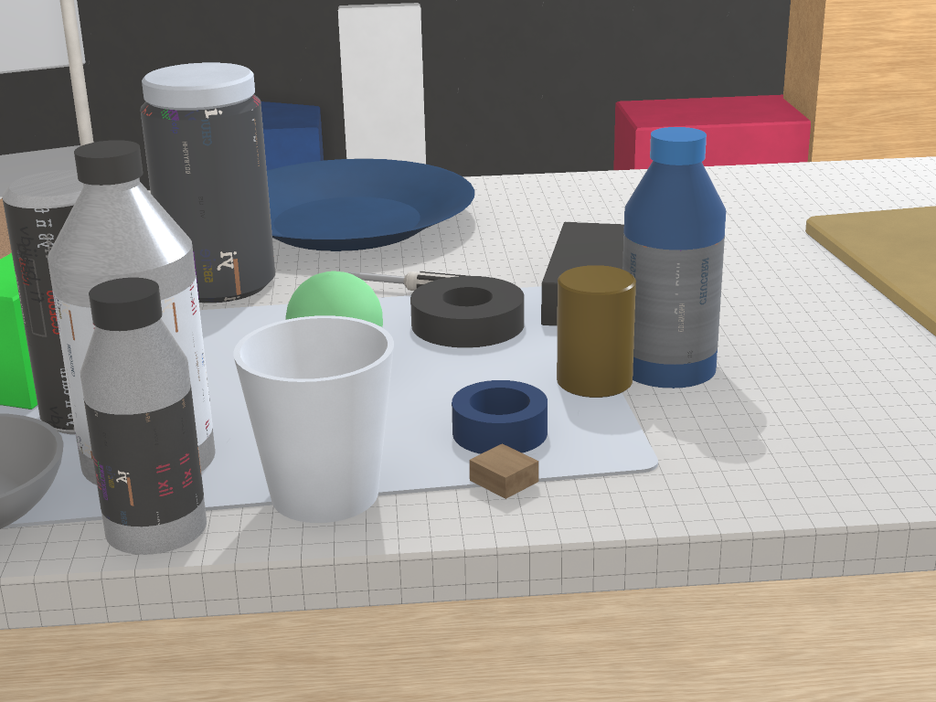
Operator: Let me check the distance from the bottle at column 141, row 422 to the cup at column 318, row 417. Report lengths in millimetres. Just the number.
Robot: 78
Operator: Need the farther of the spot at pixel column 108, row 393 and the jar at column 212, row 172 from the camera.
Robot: jar at column 212, row 172
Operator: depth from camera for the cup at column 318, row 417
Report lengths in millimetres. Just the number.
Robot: 605
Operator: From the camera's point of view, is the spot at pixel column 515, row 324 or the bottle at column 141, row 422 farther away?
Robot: spot at pixel column 515, row 324
